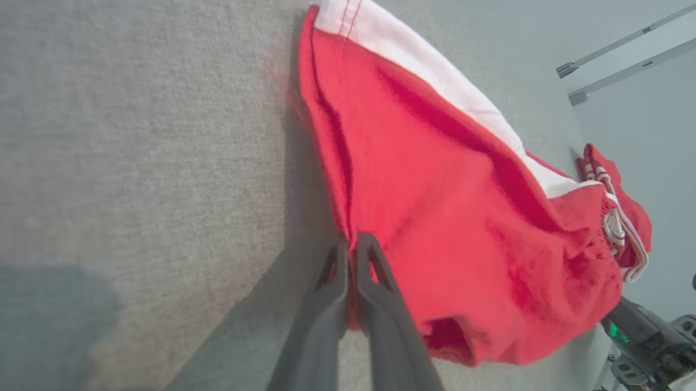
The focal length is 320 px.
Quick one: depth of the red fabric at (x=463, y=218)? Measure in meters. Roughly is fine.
0.17 m
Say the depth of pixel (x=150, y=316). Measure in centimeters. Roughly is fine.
9 cm
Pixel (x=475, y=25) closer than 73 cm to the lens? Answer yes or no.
Yes
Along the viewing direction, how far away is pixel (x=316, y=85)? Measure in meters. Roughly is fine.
0.15 m
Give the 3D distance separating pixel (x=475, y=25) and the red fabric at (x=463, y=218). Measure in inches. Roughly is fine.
9 in
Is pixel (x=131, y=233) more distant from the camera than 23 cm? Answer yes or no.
No
